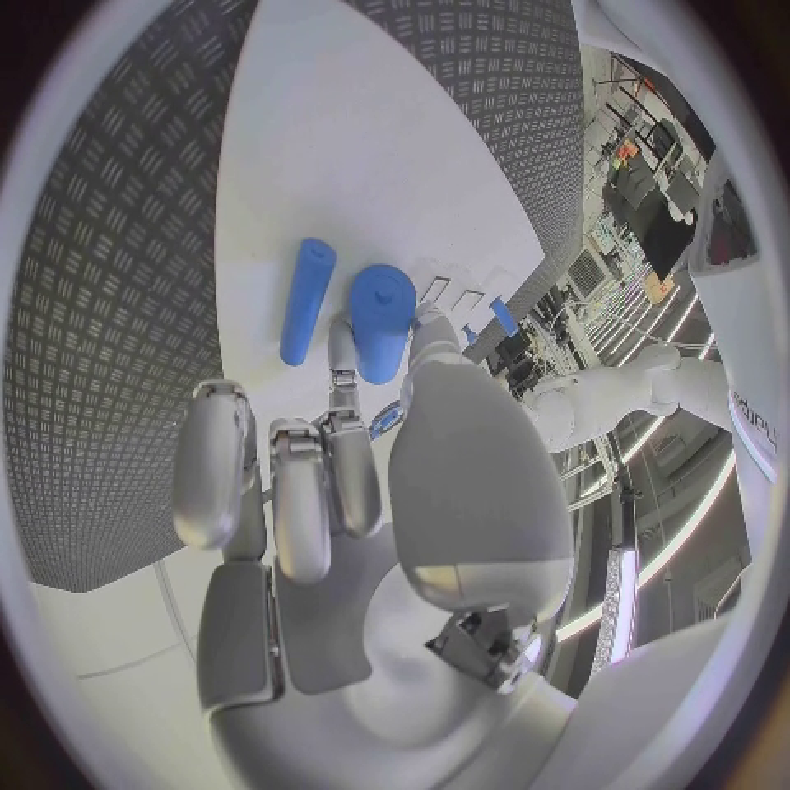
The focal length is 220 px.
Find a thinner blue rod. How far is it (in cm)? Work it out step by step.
Position in the image: (306, 300)
Edge pixels: (291, 366), (320, 241)
Apparent size = √((320 - 291)² + (366 - 241)²) = 128 px
Actual size ≈ 4.9 cm
Depth = focal length × actual size / apparent size = 220 × 4.9 / 128 = 8.4 cm
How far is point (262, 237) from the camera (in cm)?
6.3
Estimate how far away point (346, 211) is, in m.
0.08
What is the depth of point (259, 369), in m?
0.11
